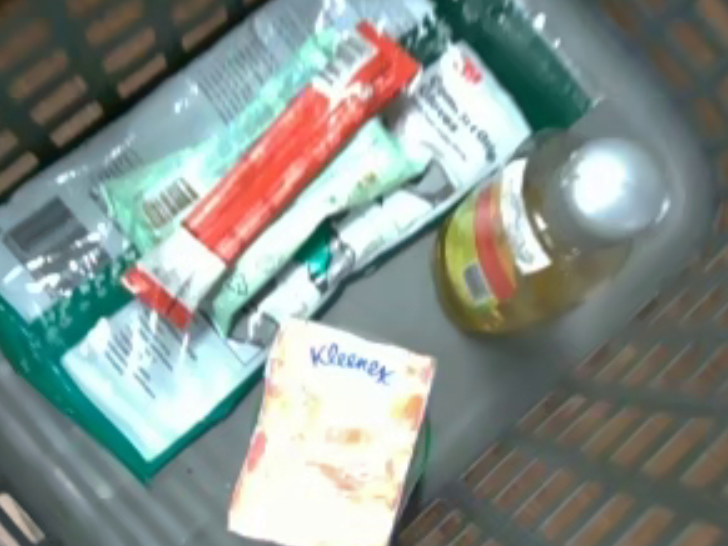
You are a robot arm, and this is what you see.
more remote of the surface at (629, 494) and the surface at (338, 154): the surface at (338, 154)
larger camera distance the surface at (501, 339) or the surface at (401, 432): the surface at (501, 339)
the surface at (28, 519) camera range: 34 cm
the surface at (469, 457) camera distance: 37 cm
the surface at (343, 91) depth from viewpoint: 35 cm
